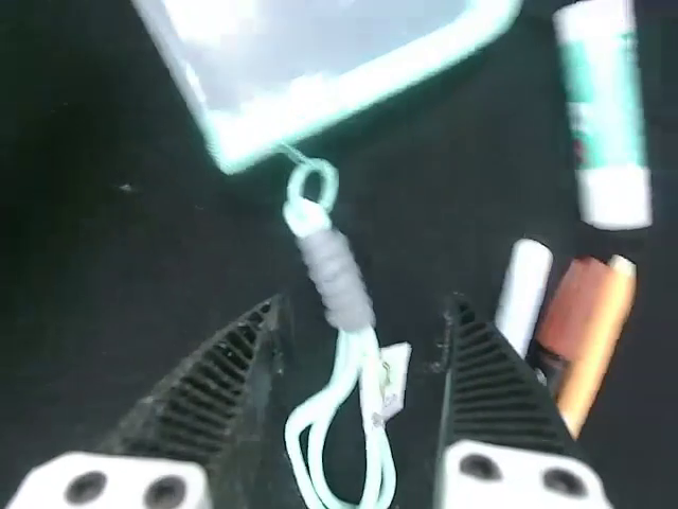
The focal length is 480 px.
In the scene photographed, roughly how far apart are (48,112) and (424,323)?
0.486ft

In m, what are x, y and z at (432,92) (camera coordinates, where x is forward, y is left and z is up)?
(0.171, -0.031, 0.058)

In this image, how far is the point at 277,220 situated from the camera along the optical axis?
6.66 inches

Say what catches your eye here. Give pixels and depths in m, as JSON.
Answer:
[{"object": "pouch", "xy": [317, 54], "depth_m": 0.161}, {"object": "green-and-white glue stick", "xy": [606, 118], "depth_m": 0.168}, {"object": "orange pen", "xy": [602, 336], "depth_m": 0.185}, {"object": "white pen", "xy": [521, 282], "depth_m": 0.181}]

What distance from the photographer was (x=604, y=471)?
203 millimetres

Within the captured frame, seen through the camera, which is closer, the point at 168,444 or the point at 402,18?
the point at 168,444

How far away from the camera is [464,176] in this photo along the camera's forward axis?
0.176 m

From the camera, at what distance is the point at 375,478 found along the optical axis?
7.29 inches

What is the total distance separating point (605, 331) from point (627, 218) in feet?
0.143

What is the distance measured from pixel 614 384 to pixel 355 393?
10.8 cm

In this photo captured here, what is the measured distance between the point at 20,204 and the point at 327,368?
0.389 ft

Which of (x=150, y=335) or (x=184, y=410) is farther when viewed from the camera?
(x=150, y=335)

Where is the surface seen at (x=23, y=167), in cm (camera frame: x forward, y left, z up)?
(15.5, 10.4, 2.9)

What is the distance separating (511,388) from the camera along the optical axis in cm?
9.4

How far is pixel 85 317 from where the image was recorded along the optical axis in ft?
0.544

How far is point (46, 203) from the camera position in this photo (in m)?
0.158

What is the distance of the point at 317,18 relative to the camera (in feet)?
0.523
